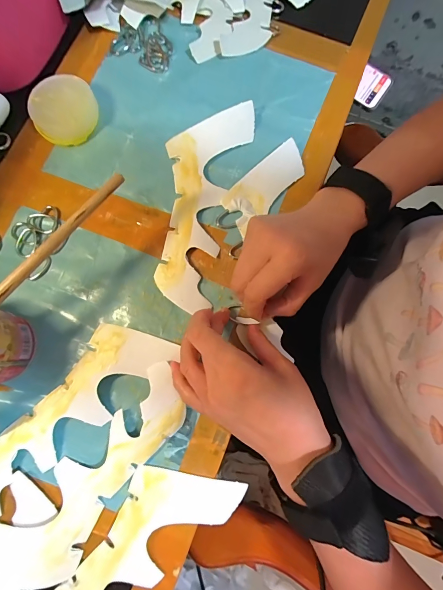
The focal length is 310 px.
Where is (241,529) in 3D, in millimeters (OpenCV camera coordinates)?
(22, 259, 340)

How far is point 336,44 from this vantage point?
361mm

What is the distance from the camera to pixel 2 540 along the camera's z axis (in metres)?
0.24

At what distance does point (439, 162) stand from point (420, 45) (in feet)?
3.20

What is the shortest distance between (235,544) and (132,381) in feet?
0.73

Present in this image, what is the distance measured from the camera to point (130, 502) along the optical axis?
10.27 inches

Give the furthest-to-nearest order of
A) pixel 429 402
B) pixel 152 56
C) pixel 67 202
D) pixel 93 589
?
pixel 152 56 → pixel 67 202 → pixel 93 589 → pixel 429 402

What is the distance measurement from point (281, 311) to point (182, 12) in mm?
367

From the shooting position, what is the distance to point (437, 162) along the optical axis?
0.27m

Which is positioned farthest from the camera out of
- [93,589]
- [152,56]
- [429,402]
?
[152,56]

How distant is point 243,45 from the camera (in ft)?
1.18

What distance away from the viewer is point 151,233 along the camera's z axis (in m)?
0.31

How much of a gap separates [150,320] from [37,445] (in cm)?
13.8

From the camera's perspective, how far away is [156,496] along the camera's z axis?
0.26m

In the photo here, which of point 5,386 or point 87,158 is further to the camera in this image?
point 87,158

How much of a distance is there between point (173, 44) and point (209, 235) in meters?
0.23

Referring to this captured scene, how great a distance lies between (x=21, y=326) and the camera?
0.888 ft

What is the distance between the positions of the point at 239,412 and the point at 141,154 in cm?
27.2

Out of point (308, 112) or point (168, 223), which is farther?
point (308, 112)

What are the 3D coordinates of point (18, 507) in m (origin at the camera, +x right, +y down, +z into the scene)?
(-0.170, 0.178, 0.258)

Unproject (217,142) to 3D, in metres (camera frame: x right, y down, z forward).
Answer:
(-0.004, -0.160, 0.324)

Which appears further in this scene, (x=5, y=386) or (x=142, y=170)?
(x=142, y=170)

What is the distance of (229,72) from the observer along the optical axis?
1.139 feet
